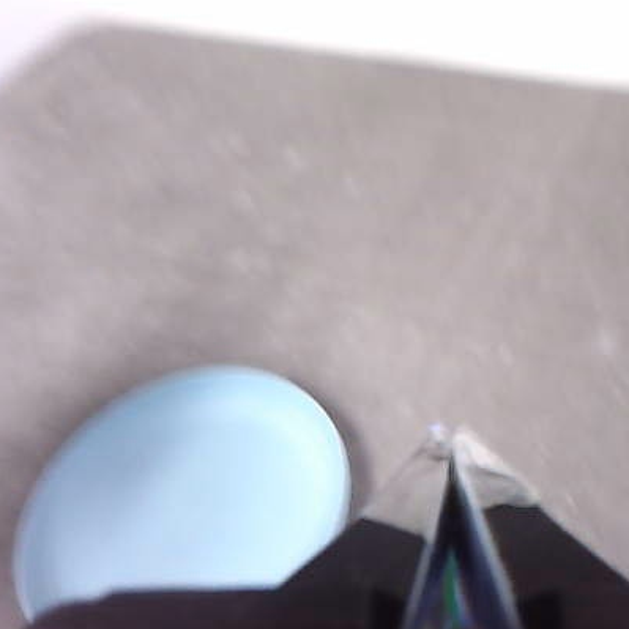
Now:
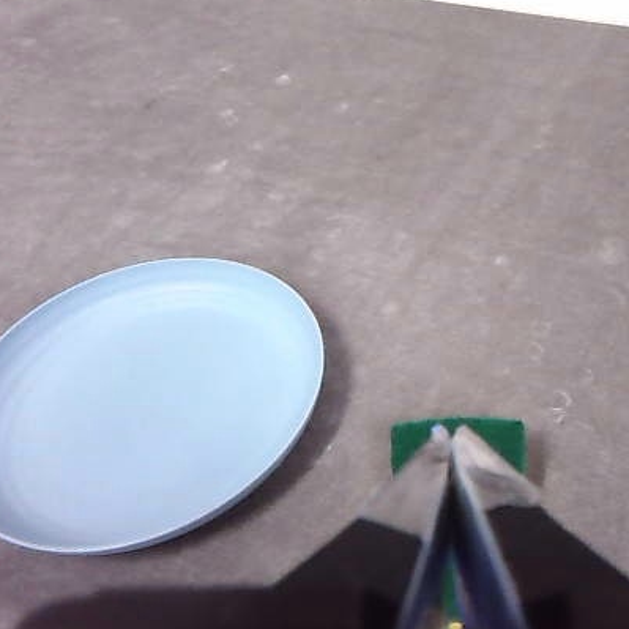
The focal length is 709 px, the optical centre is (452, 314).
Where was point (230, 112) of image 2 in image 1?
[245, 195]
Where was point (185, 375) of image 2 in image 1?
[222, 486]
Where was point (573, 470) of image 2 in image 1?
hidden
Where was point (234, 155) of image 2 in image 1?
[251, 243]
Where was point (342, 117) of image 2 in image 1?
[351, 197]
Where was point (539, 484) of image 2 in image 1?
hidden
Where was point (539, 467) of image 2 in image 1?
hidden
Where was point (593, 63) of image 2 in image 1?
[588, 127]
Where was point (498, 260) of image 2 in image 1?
[502, 352]
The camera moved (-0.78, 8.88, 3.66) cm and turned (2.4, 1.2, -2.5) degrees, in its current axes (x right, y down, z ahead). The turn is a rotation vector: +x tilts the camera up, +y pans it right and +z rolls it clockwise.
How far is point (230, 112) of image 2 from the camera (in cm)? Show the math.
Match in image 1: (245, 195)
Lens distortion: small
Corrected for the turn = (245, 195) rotated by (-2.4, -1.2, 2.5) degrees = (235, 215)
Shift in y = 215 − 112 = 103 px
Pixels from centre = 215 − 314 = -99 px
Depth = (focal length × move down − pixels from centre × move ahead) / shift = (709 × 8.88 − (-99) × 3.66) / 103 = (6295.92 − (-362.34)) / 103 = 6658.26 / 103 = 64.6 cm
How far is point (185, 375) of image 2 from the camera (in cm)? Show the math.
Match in image 1: (222, 486)
Lens distortion: small
Corrected for the turn = (222, 486) rotated by (-2.4, -1.2, 2.5) degrees = (195, 508)
Shift in y = 508 − 375 = 133 px
Pixels from centre = 508 − 314 = 194 px
Depth = (focal length × move down − pixels from centre × move ahead) / shift = (709 × 8.88 − 194 × 3.66) / 133 = (6295.92 − 710.04) / 133 = 5585.88 / 133 = 42.0 cm
